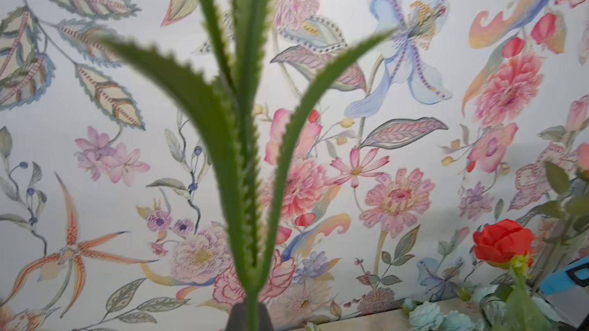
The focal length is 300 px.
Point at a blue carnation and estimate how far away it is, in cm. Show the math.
Location: (425, 318)
Endpoints: (410, 325), (440, 311)
Apparent span = √((440 − 410)² + (325 − 311)²) = 33 px
Actual span ≈ 6.3 cm
Depth = focal length × actual span ÷ apparent span = 300 × 6.3 ÷ 33 = 57.3 cm
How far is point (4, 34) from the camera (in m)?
0.332
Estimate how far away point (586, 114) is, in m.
0.585
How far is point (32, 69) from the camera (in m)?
0.351
